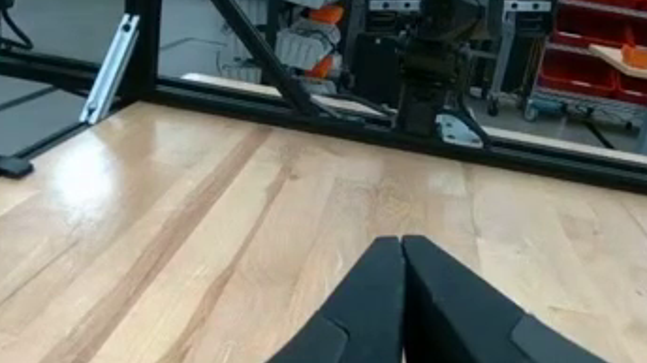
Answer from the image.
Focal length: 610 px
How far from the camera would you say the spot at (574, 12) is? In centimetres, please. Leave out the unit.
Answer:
362.0
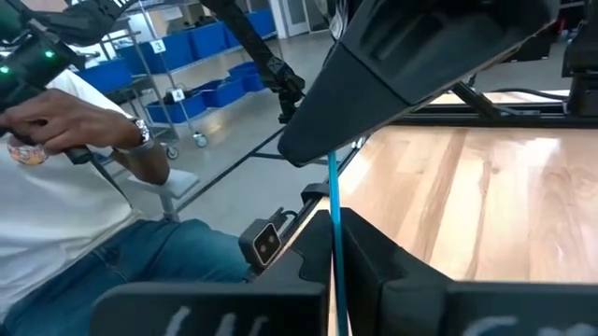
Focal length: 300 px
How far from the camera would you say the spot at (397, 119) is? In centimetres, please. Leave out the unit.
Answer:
65.8
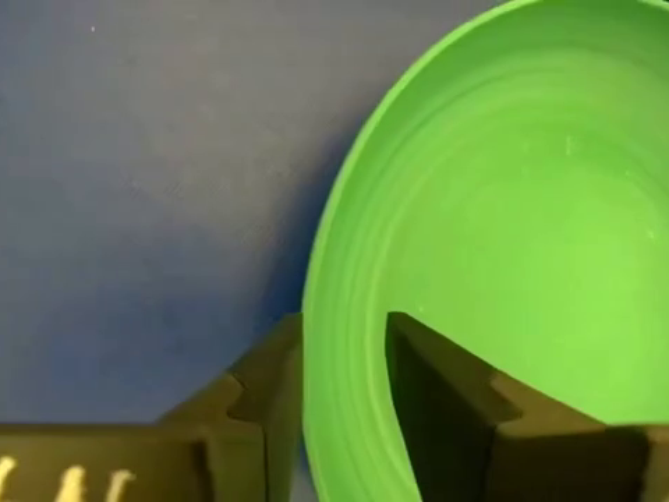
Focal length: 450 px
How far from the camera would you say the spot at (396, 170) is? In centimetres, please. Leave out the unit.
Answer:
16.0
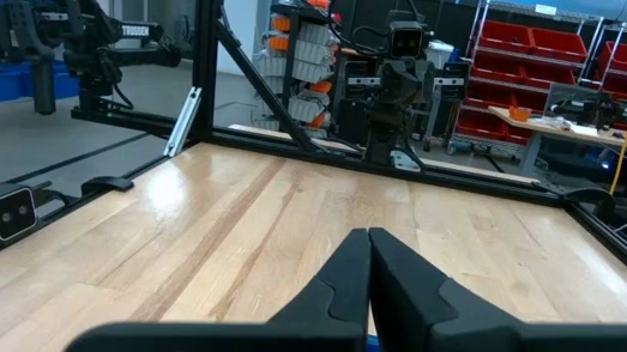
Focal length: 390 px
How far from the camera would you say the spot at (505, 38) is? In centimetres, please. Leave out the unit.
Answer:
351.2
